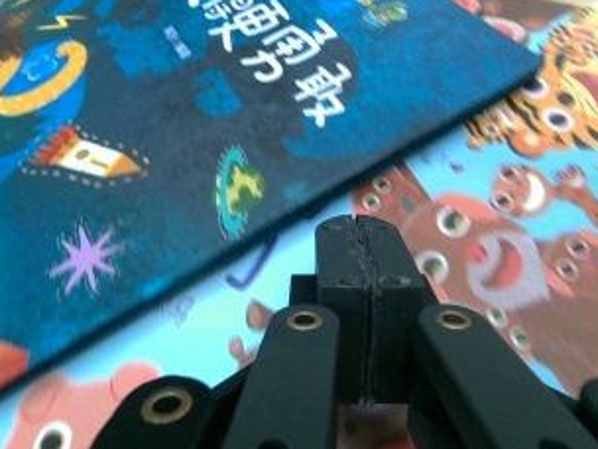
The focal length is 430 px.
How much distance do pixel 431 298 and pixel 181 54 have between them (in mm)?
132

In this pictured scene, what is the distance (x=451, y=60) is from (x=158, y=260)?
0.357 ft

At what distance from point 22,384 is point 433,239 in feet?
0.379

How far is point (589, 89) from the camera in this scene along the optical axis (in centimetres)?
12.9

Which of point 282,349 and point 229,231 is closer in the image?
point 282,349

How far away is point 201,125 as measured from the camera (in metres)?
0.140

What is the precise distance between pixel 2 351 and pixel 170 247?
4.9 centimetres

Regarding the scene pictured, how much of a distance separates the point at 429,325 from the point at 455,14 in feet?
0.405

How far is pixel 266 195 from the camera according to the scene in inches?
4.76

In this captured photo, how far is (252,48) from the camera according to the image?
0.155 meters

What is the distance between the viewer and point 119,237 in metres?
0.123

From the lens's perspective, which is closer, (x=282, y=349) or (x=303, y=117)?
(x=282, y=349)

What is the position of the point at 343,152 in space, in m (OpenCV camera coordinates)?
(0.013, -0.021, 0.124)

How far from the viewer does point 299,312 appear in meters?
0.071

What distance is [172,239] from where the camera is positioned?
120mm

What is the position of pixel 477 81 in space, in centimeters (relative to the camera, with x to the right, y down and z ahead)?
(5.5, -4.4, 12.9)

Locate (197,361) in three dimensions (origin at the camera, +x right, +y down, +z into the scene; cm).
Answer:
(-2.6, 3.5, 11.0)

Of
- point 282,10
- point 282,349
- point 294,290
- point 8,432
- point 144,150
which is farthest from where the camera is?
point 282,10

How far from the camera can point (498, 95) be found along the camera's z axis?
128mm

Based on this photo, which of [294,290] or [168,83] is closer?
[294,290]

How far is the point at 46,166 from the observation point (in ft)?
0.472

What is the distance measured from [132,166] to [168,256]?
0.037 metres

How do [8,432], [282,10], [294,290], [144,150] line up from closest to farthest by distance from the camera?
[294,290] < [8,432] < [144,150] < [282,10]
